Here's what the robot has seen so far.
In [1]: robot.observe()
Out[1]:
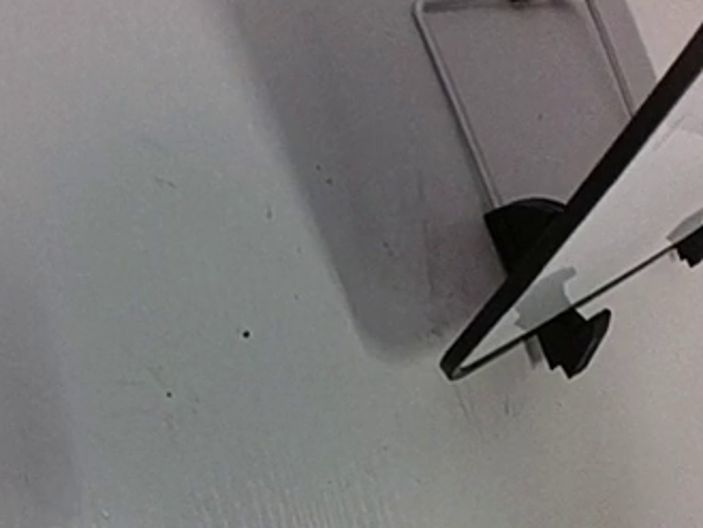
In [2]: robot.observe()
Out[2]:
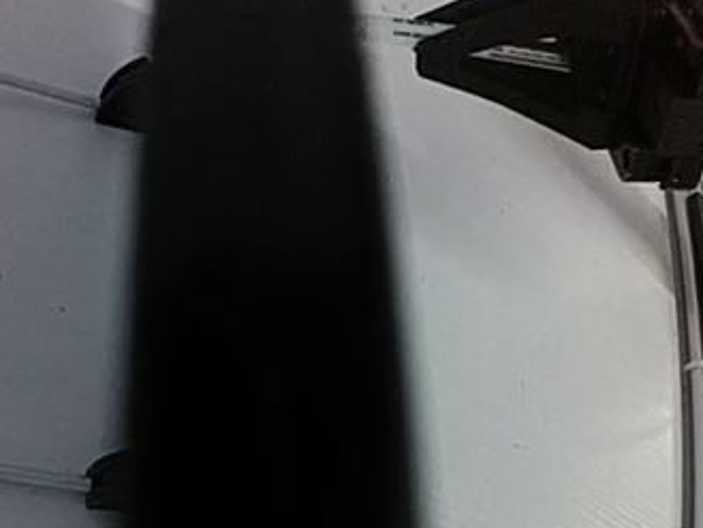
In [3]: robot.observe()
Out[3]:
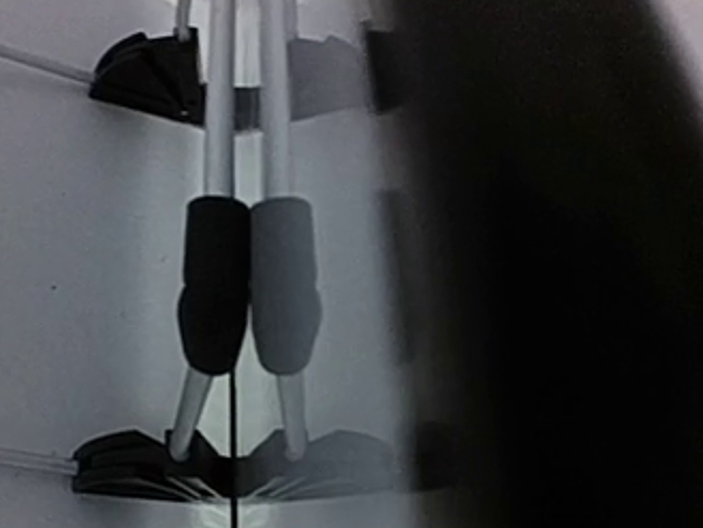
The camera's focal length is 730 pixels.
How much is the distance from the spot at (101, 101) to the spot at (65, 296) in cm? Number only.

9.0

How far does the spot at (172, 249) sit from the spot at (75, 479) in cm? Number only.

9.7

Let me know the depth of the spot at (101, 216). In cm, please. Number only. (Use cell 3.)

25.0

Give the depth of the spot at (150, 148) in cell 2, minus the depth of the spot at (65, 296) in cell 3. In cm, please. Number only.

6.2

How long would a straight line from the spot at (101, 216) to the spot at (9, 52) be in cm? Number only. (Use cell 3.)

8.2

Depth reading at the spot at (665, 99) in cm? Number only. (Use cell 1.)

15.1

